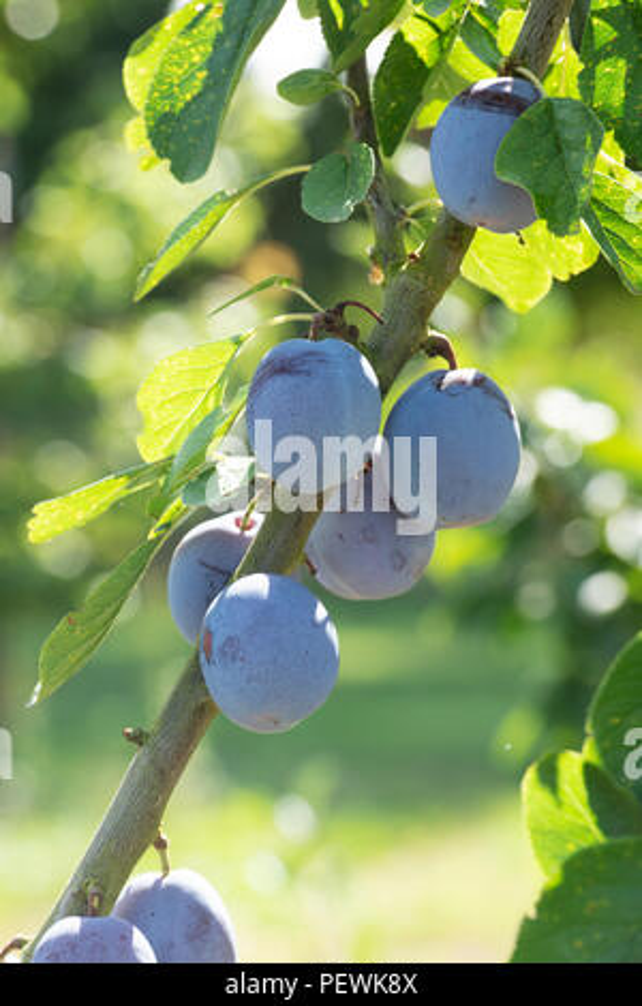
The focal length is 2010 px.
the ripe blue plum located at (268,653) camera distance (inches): 21.6
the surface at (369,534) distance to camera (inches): 23.2
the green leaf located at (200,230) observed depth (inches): 22.6
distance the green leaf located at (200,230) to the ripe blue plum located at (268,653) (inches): 4.9
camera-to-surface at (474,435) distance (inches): 22.7
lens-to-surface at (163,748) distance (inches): 21.4
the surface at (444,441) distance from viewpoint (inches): 22.6
